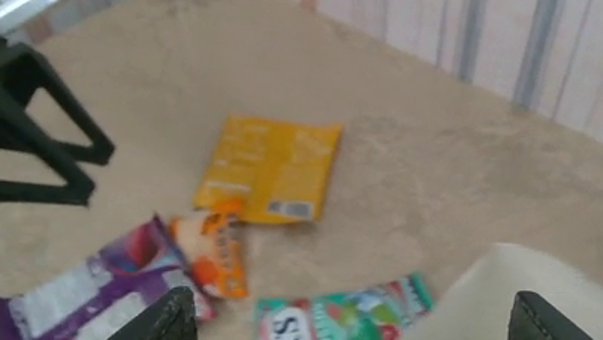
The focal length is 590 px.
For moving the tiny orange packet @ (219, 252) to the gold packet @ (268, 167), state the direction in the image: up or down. up
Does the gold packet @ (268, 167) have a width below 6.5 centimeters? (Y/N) N
